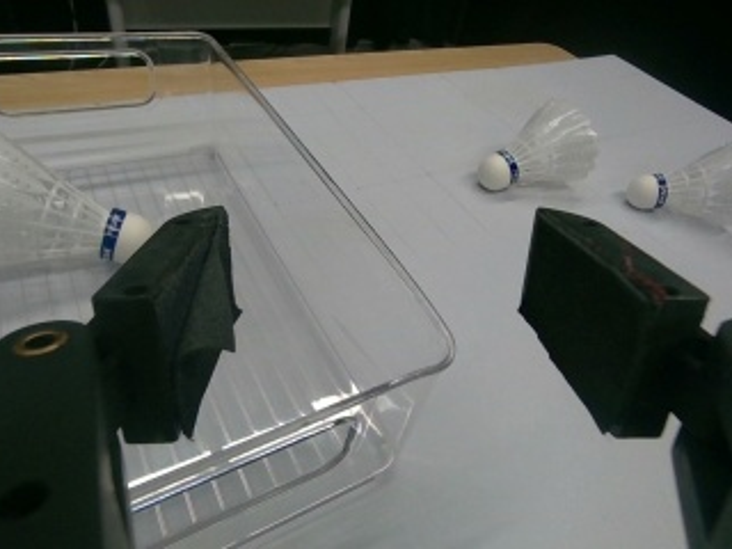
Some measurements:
Work out how far point 131,78 is from the camera's viewpoint. approx. 43.0 cm
How do point 419,422 and point 673,259 compare, which is closer to the camera? point 419,422
Please report the distance between the lens and point 609,371. approx. 8.5 cm
the depth at point 65,90? approx. 40.0 cm
Checking: how far is point 508,69 from my camera right now? approx. 54.1 cm
At what distance from the camera does point 78,454 appear? approx. 5.3 cm
